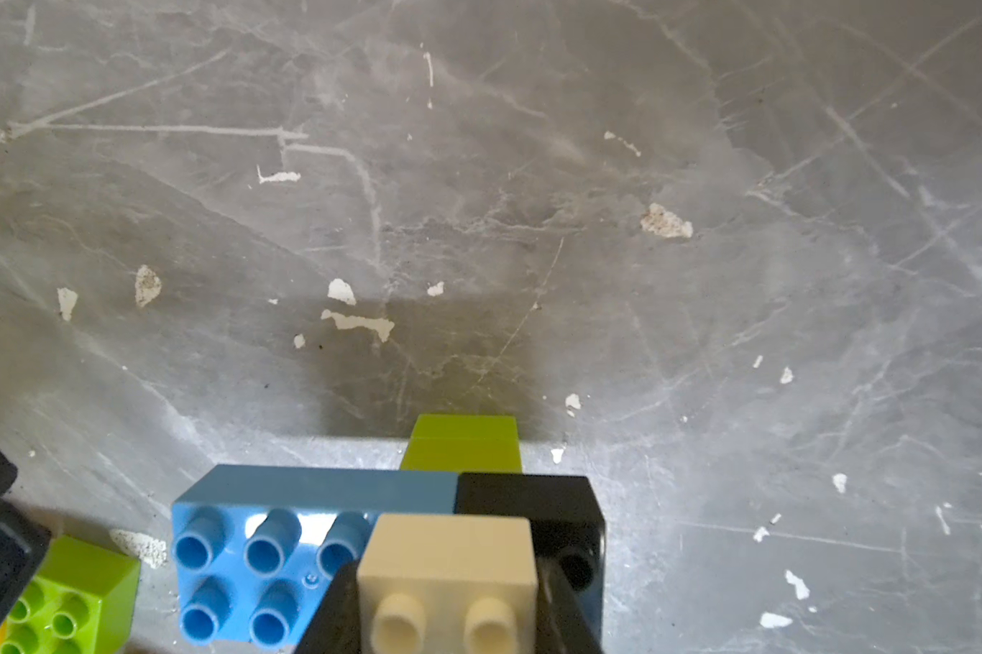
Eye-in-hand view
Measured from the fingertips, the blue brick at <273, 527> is 39 mm away.
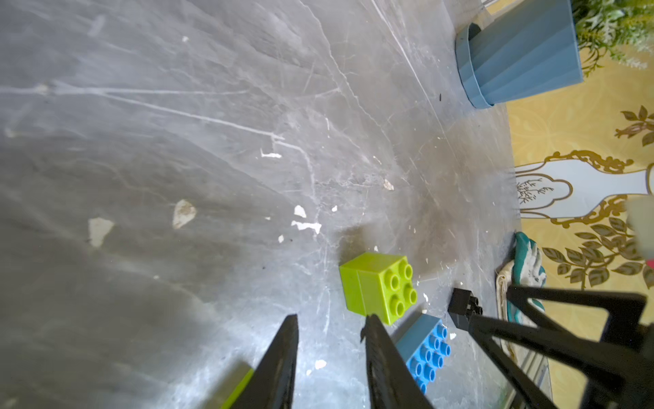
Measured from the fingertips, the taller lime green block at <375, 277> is 54 mm away.
